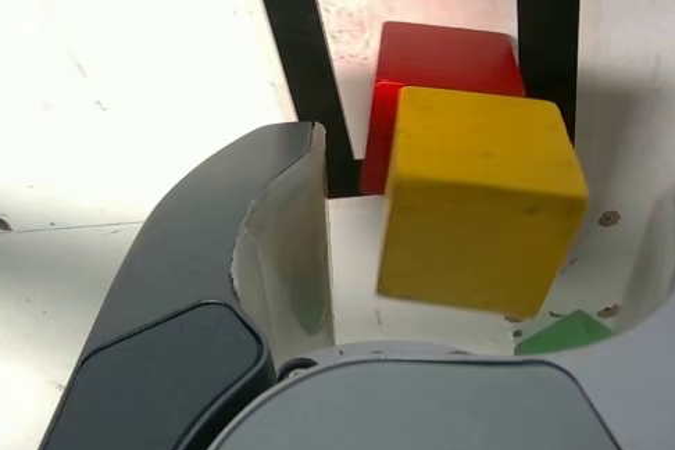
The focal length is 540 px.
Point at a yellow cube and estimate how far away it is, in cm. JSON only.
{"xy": [486, 192], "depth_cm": 11.4}
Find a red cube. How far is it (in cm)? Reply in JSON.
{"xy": [425, 56], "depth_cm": 15.7}
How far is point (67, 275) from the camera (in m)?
0.28
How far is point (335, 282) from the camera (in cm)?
25.6
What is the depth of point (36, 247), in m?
0.27
